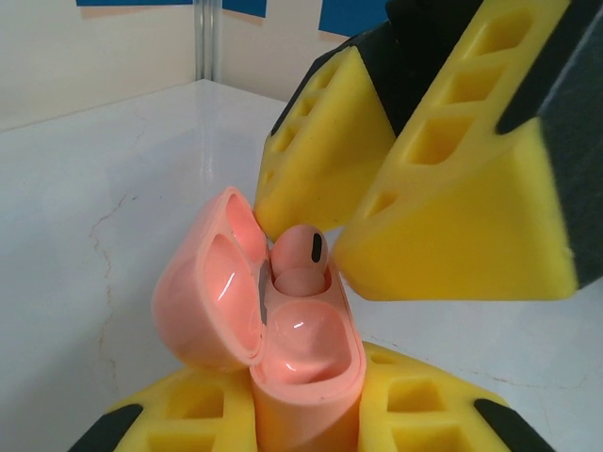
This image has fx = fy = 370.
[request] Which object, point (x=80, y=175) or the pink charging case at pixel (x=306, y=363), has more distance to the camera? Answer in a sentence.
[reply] Checking point (x=80, y=175) against the pink charging case at pixel (x=306, y=363), the farther from the camera turns out to be point (x=80, y=175).
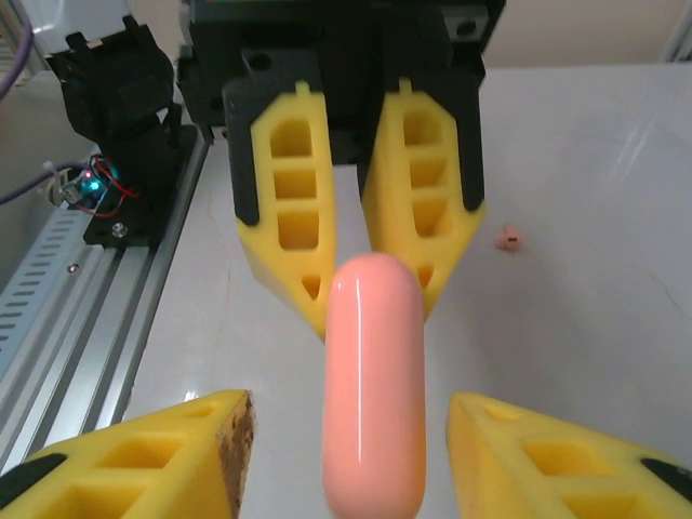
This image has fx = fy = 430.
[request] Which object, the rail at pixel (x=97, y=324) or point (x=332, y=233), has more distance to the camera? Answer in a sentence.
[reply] Checking the rail at pixel (x=97, y=324) against point (x=332, y=233), the farther from the camera turns out to be the rail at pixel (x=97, y=324).
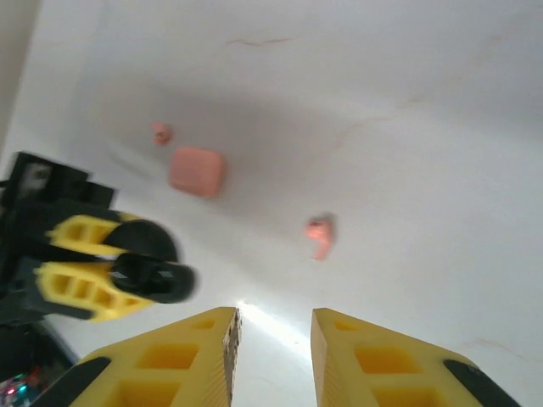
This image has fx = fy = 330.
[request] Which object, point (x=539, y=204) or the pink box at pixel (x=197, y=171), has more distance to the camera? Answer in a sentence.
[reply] Checking point (x=539, y=204) against the pink box at pixel (x=197, y=171), the farther from the camera turns out to be the pink box at pixel (x=197, y=171).
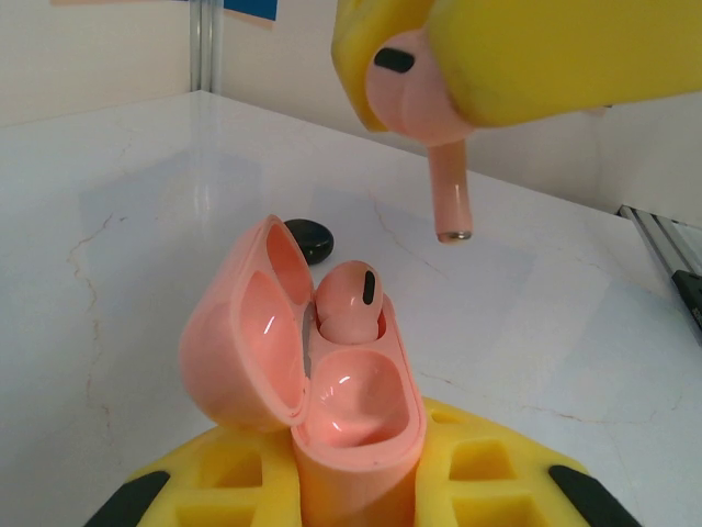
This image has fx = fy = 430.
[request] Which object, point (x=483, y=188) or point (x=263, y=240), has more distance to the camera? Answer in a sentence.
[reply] Checking point (x=483, y=188) against point (x=263, y=240), the farther from the camera turns out to be point (x=483, y=188).
